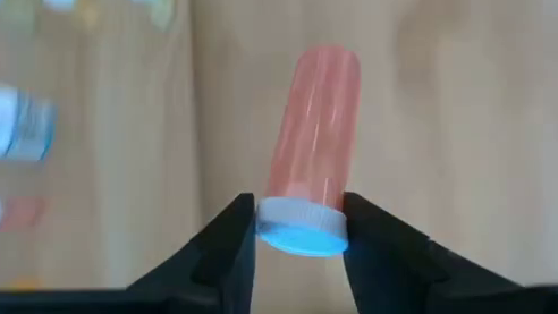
What depth would a depth sensor at the camera report for the orange bottle at (314, 136)? 11cm
Not the pixel distance, the real one: how far is point (101, 189) from the orange bottle at (314, 136)? 28cm
How far off is point (166, 16) from whoever took this picture? 34cm
Find the depth of point (292, 183). 10cm
Estimate the depth separation of point (514, 113) relative to point (112, 253). 6cm
Depth-wise, point (334, 172) or point (101, 189): which comes first? point (334, 172)
